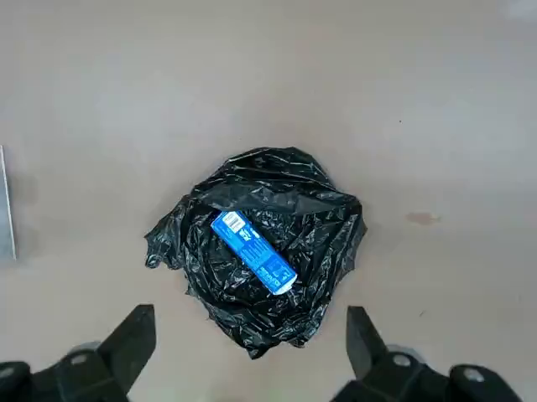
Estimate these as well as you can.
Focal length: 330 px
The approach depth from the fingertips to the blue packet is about 42 centimetres.
